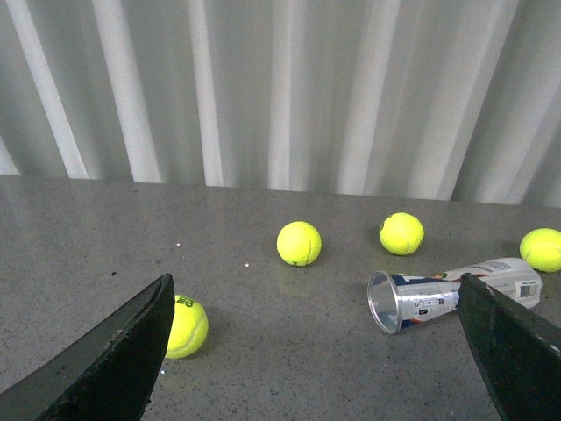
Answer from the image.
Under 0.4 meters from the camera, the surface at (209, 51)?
no
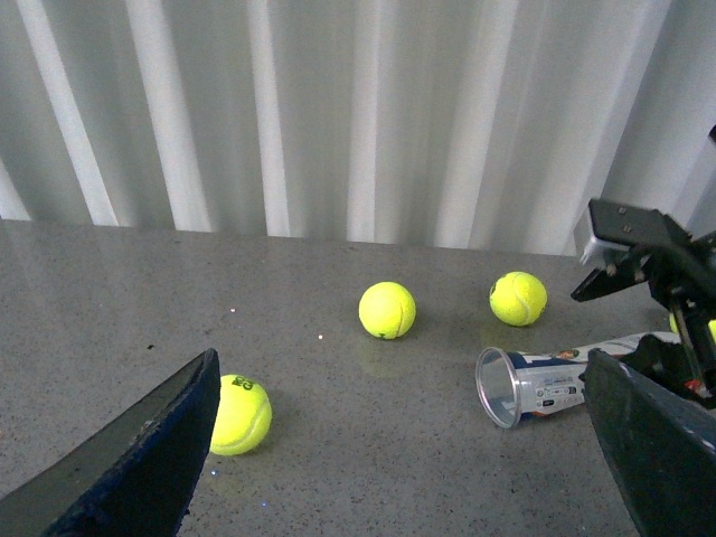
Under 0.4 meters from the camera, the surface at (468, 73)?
no
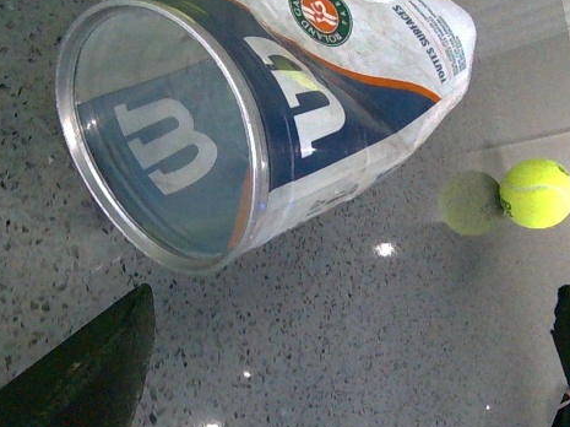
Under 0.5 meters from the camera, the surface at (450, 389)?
yes
